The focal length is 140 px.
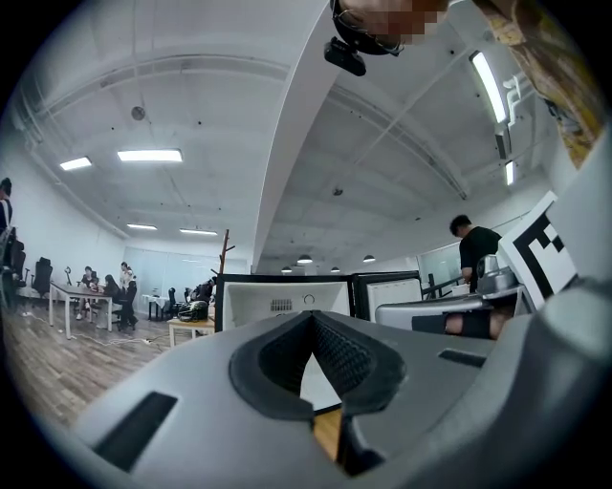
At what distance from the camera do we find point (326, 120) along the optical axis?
1.807 meters

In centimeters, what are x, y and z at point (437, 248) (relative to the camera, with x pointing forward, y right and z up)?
(487.1, 545.3, -25.7)

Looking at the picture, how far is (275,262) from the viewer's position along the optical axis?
250.88 inches

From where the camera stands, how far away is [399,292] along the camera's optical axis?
1.574 ft

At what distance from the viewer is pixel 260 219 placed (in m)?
1.903

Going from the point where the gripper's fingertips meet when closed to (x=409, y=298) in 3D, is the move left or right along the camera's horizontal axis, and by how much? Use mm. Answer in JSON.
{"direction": "right", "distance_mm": 401}

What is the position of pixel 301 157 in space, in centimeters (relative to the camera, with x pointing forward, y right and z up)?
(248.6, -11.8, 162.2)

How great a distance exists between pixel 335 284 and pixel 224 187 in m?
3.804

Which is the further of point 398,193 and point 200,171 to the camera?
point 398,193

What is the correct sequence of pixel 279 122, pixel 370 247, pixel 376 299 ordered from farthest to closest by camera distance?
pixel 370 247
pixel 279 122
pixel 376 299

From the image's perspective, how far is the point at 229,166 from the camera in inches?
101.87

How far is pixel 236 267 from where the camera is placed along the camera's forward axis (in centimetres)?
476.2

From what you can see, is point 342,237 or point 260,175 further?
point 342,237

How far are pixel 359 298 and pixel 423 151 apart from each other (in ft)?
10.475

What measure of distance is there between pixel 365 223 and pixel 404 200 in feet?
5.209

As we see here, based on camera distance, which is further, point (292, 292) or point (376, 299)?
point (292, 292)

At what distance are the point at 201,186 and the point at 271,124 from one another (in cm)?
241.7

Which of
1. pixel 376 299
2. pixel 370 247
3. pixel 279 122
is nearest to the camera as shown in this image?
pixel 376 299

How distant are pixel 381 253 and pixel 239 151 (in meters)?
6.261

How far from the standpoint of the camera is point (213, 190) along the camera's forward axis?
3.210 metres

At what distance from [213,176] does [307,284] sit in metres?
3.569

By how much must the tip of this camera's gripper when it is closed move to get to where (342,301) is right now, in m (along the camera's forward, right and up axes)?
(0.341, 0.107, -0.142)

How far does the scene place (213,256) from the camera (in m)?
4.511

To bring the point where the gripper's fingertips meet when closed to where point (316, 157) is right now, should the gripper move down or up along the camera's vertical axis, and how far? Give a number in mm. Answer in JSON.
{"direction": "up", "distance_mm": 1685}

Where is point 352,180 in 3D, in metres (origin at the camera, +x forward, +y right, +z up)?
(3.083, 1.020, 1.446)

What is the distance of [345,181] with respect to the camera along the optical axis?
315.5cm

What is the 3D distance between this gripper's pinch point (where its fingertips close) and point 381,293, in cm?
42.5
